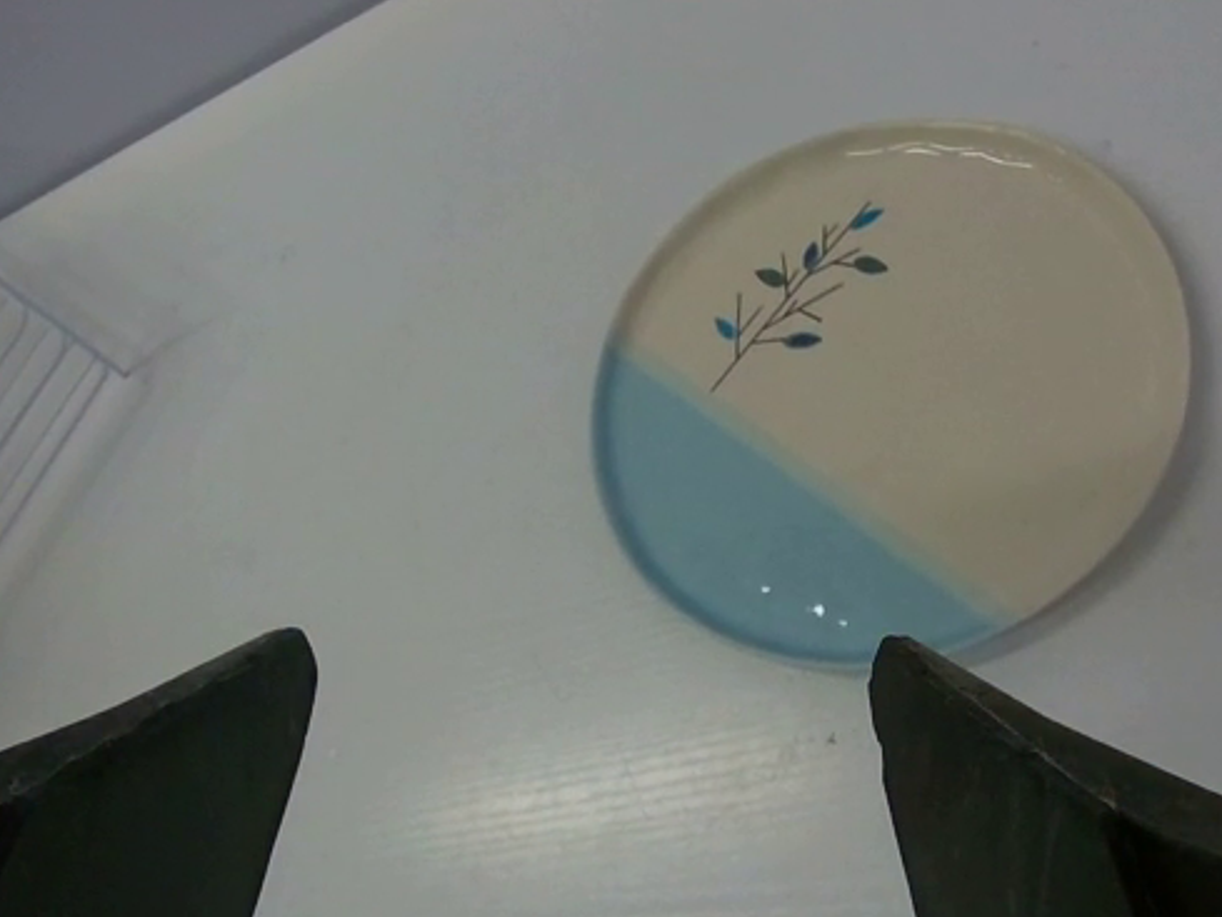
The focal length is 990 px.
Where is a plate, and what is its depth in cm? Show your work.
Pixel: (893, 381)
Endpoints: (596, 441), (1188, 342)
Span in pixels = sqrt((1188 - 596)**2 + (441 - 342)**2) = 600 px
Real span ~ 20.6 cm
Distance from the camera = focal length * real span / span in pixels = 990 * 20.6 / 600 = 34.0 cm
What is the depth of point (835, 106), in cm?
39.3
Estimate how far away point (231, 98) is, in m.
0.585
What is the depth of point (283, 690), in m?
0.139
